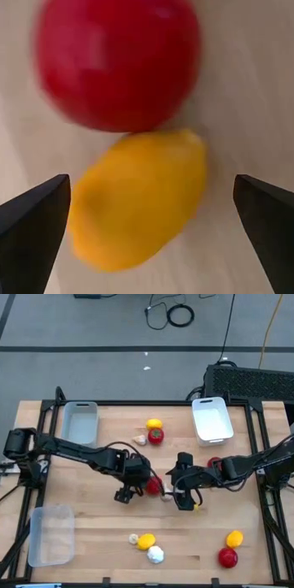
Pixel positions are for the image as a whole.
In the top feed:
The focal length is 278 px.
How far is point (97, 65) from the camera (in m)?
0.09
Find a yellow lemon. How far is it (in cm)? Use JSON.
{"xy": [137, 200], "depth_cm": 10.1}
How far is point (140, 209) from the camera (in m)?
0.10
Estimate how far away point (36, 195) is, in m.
0.09
